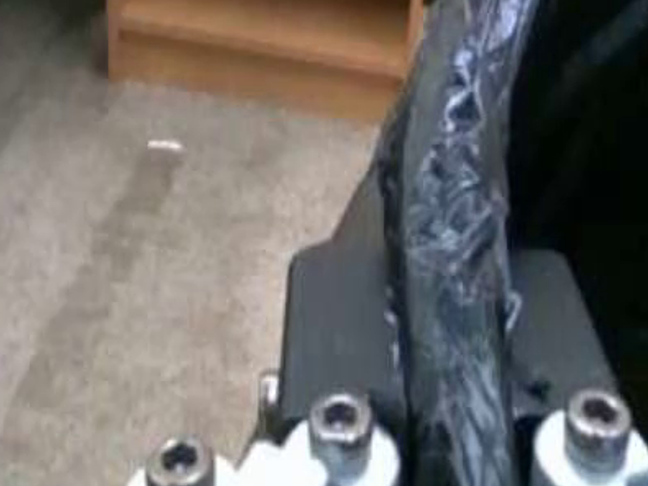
**Question:** Report the point-to-point distance between pixel column 350, row 412 and pixel column 99, row 445. Use mm. No need to be exact. Number only.
**Answer:** 573

**Question:** Report the point-to-point distance between pixel column 571, row 445 and pixel column 66, row 263. Use mm. No need to be exact. Number only.
**Answer:** 746

**Question:** Report the point-to-point distance between pixel column 205, row 142 and pixel column 268, row 61. Use mm. No need to be exact. Number only.
**Answer:** 129

**Question:** How far is pixel column 66, row 263 from where the picture was taken, in mm? No need to be exact. Number only.
**Answer:** 781

**Question:** From where this photo was taken, how far away is pixel column 425, row 485, in mm? No need to be exact. Number only.
**Answer:** 89

**Question:** What distance separates pixel column 571, row 445 from the camera, in mm? No need to be exact. Number only.
**Answer:** 87

**Question:** What's the z-distance of pixel column 205, row 142 from the camera, in mm? No need to be exact. Number only.
**Answer:** 972

